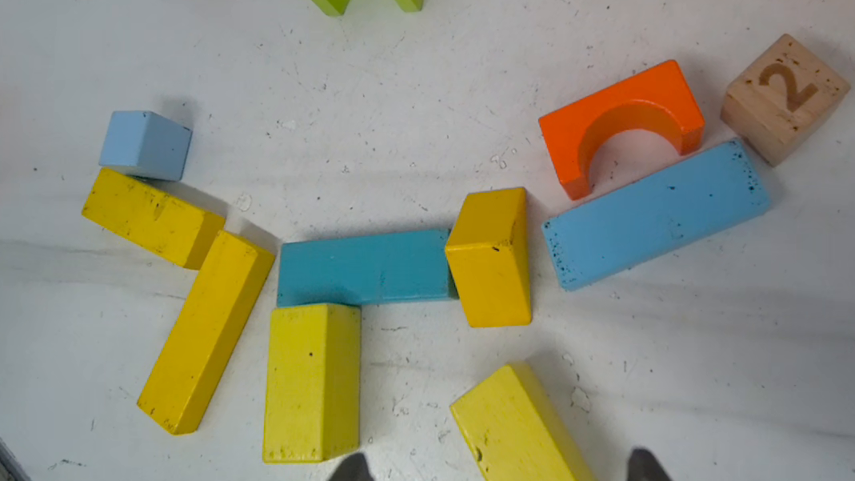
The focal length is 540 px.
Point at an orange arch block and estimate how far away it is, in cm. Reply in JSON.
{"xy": [651, 102], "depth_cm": 21.3}
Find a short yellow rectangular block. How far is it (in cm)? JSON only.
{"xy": [138, 211], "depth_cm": 30.1}
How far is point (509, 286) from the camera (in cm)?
22.6
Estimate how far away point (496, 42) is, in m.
0.275
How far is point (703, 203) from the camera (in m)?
0.211
